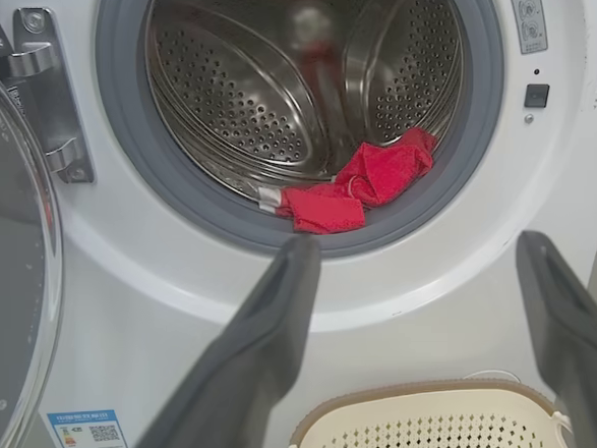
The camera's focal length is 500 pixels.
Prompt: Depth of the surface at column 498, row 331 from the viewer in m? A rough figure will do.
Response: 0.55 metres.

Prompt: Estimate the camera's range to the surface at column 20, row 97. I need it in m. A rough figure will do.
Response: 0.38 metres.

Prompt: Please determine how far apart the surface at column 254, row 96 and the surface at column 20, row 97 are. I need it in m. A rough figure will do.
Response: 0.43 metres.

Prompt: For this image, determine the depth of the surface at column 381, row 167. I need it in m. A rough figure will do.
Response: 0.52 metres.

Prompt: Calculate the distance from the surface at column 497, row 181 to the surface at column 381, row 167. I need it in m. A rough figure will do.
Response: 0.12 metres.

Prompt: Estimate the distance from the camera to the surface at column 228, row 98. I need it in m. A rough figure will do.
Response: 0.77 metres.

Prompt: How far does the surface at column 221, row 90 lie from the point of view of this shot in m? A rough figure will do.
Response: 0.77 metres.

